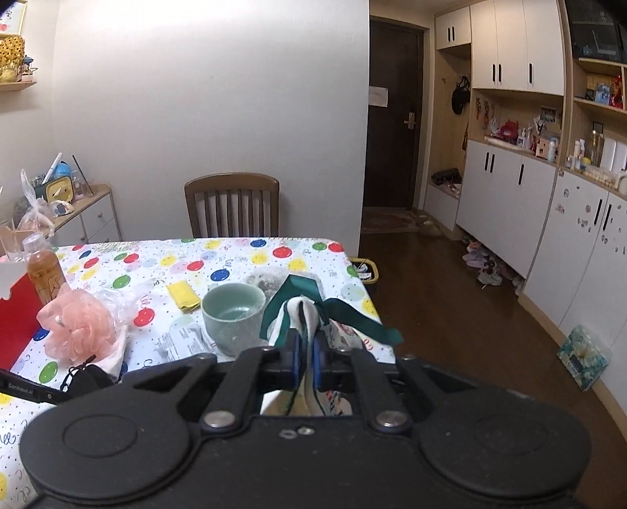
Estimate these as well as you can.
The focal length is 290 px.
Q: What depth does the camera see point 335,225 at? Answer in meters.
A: 1.47 meters
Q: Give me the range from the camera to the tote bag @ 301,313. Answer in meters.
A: 0.12 meters
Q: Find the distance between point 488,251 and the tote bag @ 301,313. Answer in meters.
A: 2.52 meters
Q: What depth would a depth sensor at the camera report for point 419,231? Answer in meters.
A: 2.63 meters
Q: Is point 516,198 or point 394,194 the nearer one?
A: Point 516,198
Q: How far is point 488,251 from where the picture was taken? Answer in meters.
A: 2.12 meters
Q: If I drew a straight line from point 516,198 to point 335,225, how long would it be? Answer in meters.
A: 1.33 meters
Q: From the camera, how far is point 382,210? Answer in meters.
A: 3.01 meters
